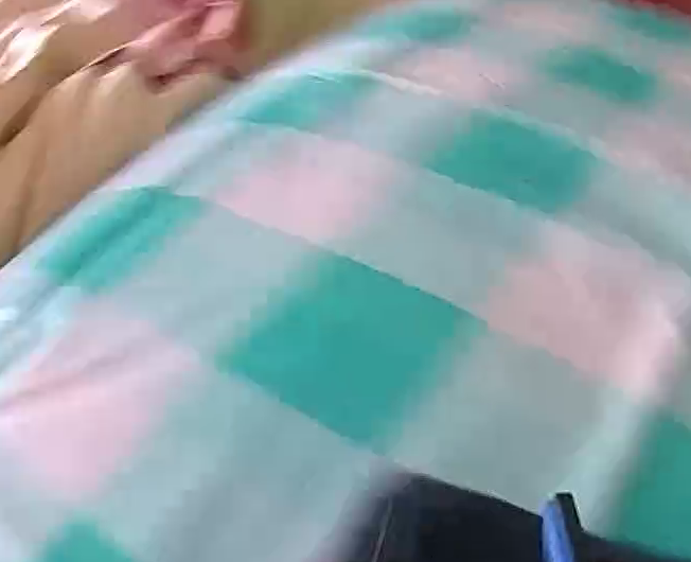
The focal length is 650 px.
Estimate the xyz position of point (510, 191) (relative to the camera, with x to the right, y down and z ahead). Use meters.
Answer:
(0.061, -0.034, 0.241)

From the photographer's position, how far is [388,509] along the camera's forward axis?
14.5 cm

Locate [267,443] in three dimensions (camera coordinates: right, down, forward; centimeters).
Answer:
(-2.1, 4.1, 16.5)

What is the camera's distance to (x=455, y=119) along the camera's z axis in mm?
282

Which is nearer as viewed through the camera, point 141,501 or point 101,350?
point 141,501

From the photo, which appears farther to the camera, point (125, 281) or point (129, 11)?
point (129, 11)

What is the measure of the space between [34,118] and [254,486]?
293mm

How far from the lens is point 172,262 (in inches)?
8.68

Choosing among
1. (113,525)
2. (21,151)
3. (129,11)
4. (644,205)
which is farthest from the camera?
(129,11)

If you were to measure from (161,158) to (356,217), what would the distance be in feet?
0.324

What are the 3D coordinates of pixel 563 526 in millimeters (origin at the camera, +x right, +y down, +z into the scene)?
(35, 41, 99)

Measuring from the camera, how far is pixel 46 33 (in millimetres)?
411

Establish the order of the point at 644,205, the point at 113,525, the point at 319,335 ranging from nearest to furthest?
the point at 113,525 < the point at 319,335 < the point at 644,205

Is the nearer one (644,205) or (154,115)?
(644,205)

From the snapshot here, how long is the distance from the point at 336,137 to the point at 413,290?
0.097 metres

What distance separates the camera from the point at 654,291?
20.1cm

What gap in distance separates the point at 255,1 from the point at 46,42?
0.488 ft

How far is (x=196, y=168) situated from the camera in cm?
26.2

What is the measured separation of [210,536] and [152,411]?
43mm

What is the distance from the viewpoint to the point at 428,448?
0.534 feet

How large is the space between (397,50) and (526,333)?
0.206 metres

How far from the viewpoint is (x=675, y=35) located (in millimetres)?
374

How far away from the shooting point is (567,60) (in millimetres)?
332
